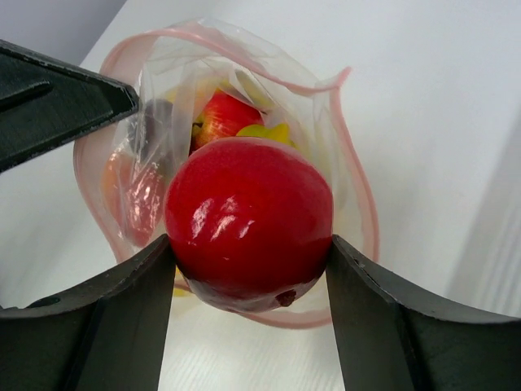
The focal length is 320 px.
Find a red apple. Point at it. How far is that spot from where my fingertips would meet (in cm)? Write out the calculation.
Where the fingertips would meet: pixel (252, 241), depth: about 14.9 cm
Red apple: pixel (248, 207), depth: about 10.7 cm
Forward = object depth - fingertip depth = 10.7 - 14.9 = -4.2 cm
Right of the fingertips: about 0.0 cm
Down from the fingertips: about -1.7 cm
Total distance = sqrt(forward^2 + right^2 + down^2) = sqrt((-4.2)^2 + 0.0^2 + (-1.7)^2) = 4.5 cm
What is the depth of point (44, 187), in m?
0.498
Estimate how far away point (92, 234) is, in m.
0.411
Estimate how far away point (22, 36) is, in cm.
59.9
